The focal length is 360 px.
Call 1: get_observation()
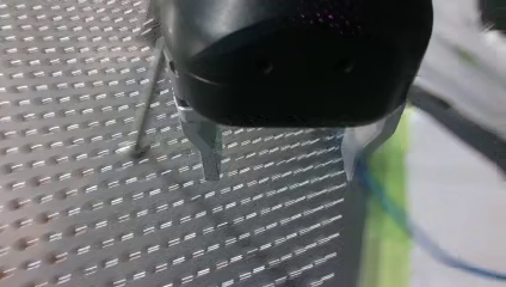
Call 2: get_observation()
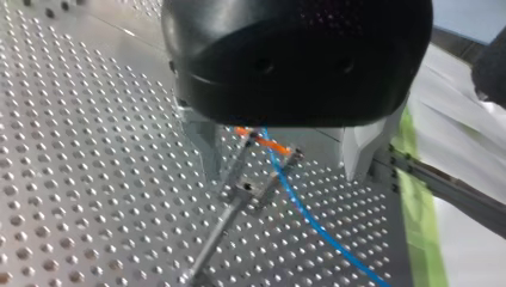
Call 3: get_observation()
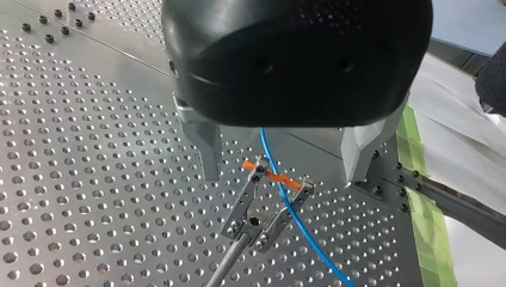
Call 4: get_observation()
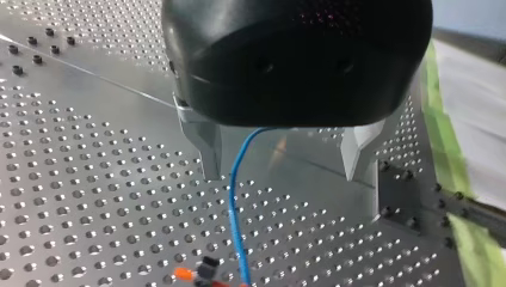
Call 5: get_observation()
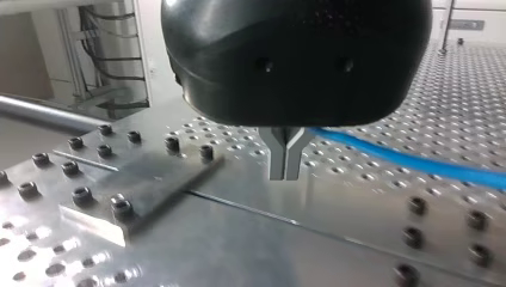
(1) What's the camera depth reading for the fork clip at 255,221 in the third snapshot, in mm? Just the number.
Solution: 214
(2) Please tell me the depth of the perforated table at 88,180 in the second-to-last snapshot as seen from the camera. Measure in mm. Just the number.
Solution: 322
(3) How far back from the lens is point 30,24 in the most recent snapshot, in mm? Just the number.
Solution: 2264
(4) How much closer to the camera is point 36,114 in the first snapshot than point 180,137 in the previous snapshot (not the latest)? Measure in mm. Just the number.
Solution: 114
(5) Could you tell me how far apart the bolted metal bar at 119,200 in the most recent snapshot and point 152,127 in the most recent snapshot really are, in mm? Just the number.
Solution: 126
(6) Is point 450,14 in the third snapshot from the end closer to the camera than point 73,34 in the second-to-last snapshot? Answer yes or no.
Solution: No
